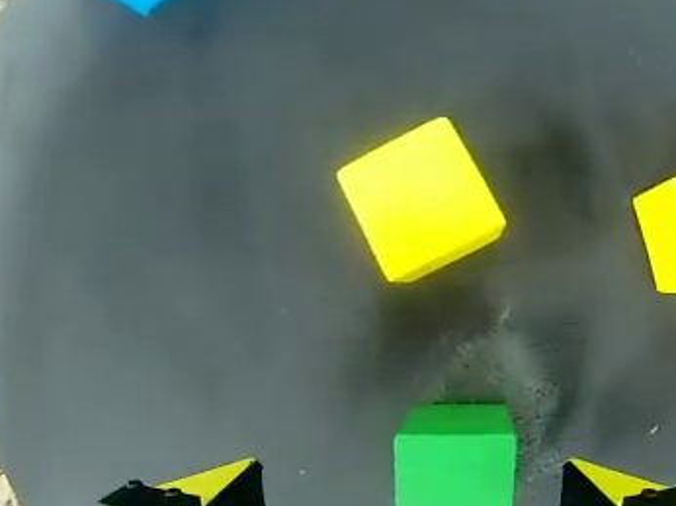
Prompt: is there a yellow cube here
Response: Yes

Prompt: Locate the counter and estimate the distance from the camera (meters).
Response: x=180, y=317, 0.146 metres

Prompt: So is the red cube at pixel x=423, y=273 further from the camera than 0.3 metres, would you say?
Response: I can't tell, because I don't see any red cube.

